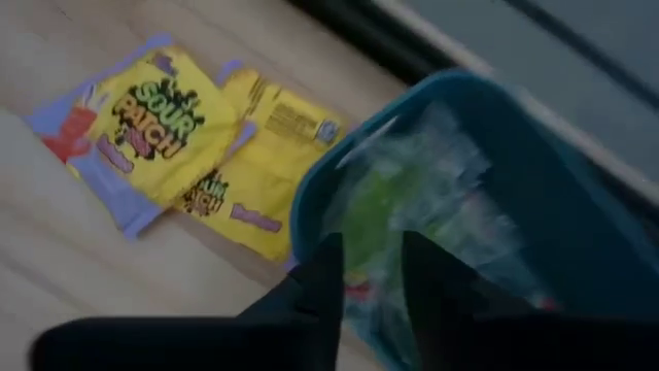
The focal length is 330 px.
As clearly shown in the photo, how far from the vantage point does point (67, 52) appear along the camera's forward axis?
16.8 centimetres

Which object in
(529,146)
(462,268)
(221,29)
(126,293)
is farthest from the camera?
(221,29)

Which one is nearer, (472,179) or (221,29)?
(472,179)

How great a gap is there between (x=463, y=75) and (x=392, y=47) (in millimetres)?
57

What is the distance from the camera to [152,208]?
15.4 cm

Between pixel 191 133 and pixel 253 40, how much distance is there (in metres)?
0.063

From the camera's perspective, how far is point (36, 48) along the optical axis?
16.6 cm

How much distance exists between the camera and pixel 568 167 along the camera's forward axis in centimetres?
12.8

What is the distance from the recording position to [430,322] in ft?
0.248

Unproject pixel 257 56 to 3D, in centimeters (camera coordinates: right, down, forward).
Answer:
(-4.0, -7.1, 18.0)

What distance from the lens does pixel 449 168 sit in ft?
0.473

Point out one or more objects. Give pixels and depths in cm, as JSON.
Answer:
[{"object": "teal bin", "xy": [577, 186], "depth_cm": 13.1}]

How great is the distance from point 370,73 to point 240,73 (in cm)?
7.0

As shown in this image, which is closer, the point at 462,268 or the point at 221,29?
the point at 462,268

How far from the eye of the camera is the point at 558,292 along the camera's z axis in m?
0.163

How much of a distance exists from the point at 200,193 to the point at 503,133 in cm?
13.7

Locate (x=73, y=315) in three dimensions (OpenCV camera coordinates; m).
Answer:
(-0.118, 0.058, 0.151)

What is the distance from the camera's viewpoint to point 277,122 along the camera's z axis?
0.167 meters
